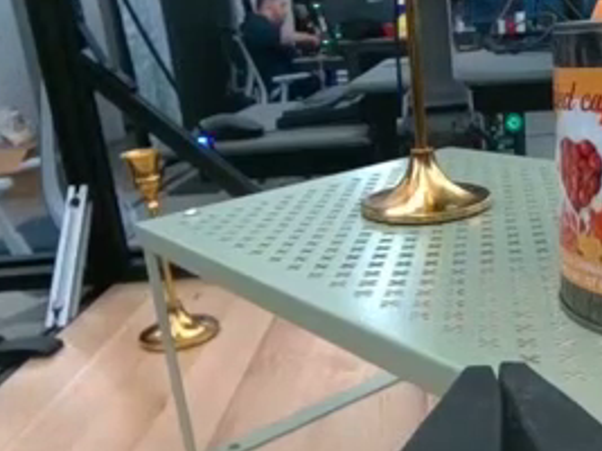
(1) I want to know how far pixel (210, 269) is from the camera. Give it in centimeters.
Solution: ~33.2 centimeters.
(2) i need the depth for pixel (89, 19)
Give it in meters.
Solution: ~0.773 meters.
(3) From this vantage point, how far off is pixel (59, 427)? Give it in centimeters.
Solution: ~52.4 centimeters.
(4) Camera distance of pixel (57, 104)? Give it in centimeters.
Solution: ~76.9 centimeters.
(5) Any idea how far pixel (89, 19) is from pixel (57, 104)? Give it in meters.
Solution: ~0.089 meters.
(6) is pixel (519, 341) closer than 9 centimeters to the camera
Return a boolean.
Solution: False
